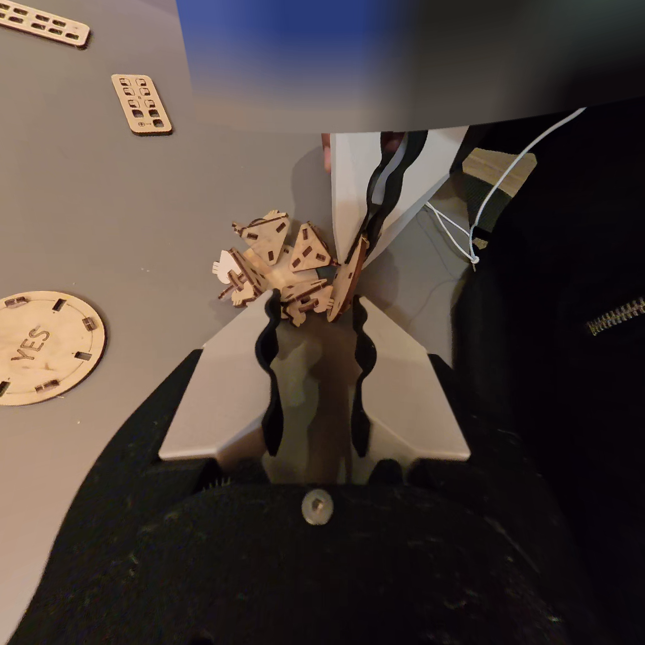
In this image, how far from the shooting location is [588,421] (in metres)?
0.129

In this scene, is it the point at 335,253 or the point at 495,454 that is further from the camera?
the point at 335,253

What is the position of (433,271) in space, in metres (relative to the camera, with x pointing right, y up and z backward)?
(0.091, 0.042, -0.221)

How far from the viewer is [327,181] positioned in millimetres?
220

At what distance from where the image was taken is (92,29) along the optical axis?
0.199 meters

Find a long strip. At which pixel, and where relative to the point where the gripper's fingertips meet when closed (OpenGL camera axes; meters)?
[42,24], offset (-0.190, 0.187, -0.031)

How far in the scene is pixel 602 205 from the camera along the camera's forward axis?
0.480 ft

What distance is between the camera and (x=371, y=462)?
6.02 inches

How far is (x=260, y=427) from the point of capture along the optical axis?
6.8 cm

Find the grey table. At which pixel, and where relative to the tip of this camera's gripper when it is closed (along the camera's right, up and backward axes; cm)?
(157, 195), offset (-10.3, 6.5, -1.7)

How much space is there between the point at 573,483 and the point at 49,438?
0.784 ft

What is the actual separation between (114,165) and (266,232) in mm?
110

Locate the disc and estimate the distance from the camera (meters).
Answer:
(345,283), 0.138 meters

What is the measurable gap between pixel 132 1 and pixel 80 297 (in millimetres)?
267

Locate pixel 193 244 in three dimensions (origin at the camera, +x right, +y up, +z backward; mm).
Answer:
(-79, 48, -166)

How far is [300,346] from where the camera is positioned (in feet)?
0.537

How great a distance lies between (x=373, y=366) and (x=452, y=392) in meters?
0.025

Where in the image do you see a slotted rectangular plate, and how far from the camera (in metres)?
(141, 104), 0.185 metres

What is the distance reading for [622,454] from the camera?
11.6 centimetres

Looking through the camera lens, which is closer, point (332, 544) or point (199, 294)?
point (332, 544)

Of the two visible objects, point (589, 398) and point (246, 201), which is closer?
point (589, 398)
